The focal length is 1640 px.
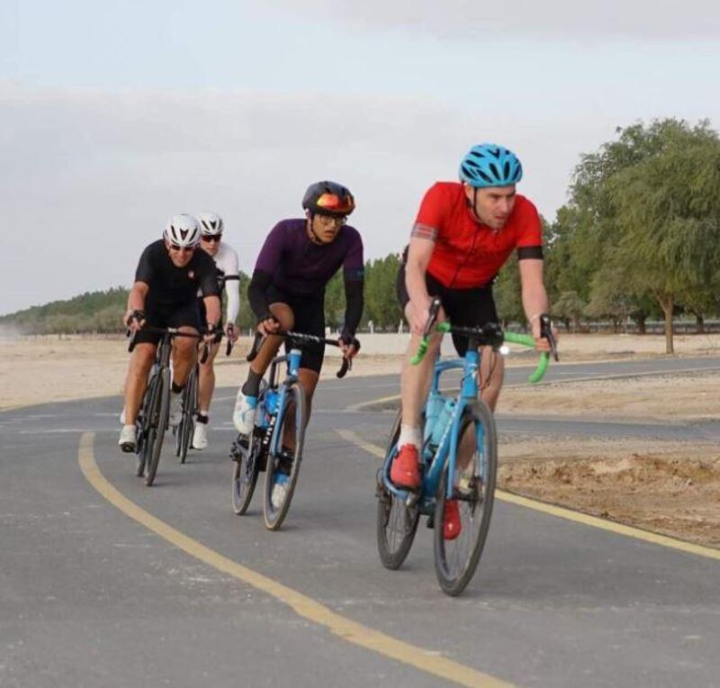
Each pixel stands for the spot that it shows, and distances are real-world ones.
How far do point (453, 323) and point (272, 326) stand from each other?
70.8 inches

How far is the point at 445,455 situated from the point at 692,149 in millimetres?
52732

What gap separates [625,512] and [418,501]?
2.98 metres

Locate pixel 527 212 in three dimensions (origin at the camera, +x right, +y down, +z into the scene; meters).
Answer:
(0.75, -0.58, 7.31)

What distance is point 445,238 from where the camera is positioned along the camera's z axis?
24.2ft

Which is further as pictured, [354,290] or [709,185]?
[709,185]

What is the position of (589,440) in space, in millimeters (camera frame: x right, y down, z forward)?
(2299, 967, 16391)

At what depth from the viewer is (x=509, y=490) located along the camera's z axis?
11.1 metres

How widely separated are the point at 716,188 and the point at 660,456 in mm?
44572

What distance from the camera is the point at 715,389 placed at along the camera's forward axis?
29.9 metres

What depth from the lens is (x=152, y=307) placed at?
12305 millimetres

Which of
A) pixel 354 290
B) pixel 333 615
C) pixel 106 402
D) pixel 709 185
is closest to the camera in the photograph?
pixel 333 615

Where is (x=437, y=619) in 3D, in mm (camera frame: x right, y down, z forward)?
(300, 1058, 6309)

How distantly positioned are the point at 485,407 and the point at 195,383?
6.95 meters

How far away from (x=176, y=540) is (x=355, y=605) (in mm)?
2166

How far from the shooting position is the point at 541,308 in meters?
7.07

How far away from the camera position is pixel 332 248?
958 cm

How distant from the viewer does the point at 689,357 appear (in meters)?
55.6

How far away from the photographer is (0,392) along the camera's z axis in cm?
3394

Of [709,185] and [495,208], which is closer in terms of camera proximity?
[495,208]

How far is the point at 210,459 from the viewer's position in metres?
13.7

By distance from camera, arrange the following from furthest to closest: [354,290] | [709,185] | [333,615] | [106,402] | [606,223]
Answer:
1. [606,223]
2. [709,185]
3. [106,402]
4. [354,290]
5. [333,615]
